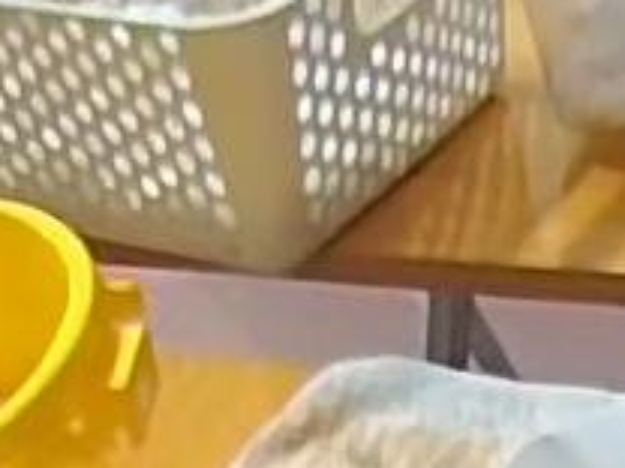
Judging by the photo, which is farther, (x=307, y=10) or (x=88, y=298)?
(x=307, y=10)

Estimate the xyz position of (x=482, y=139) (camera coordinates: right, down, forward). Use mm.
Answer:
(71, -39, 774)

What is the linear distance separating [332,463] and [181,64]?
0.504 ft

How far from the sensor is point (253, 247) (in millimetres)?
688

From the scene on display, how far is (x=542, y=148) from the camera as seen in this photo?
0.731m

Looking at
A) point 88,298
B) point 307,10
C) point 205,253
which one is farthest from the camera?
point 205,253

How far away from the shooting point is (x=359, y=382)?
0.602m

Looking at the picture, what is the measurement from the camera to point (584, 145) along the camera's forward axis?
71.7 cm

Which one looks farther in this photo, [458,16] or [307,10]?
[458,16]

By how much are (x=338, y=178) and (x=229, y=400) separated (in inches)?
3.82

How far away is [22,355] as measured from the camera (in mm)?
553

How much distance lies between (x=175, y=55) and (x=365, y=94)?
8.4 cm

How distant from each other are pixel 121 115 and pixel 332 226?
0.303 ft

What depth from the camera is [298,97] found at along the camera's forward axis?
0.658 m

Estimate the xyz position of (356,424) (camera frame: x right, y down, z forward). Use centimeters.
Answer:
(1.4, 6.0, 58.4)

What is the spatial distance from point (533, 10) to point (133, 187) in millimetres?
185

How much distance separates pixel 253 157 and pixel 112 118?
0.189ft

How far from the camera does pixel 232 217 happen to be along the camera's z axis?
0.674 metres

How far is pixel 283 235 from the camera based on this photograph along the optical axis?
68.3 centimetres

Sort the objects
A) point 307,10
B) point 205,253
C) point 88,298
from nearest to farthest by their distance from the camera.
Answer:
1. point 88,298
2. point 307,10
3. point 205,253

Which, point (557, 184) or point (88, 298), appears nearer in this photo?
point (88, 298)

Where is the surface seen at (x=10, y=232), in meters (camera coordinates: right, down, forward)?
(-0.089, 0.000, 0.538)

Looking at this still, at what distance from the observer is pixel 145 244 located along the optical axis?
2.358ft
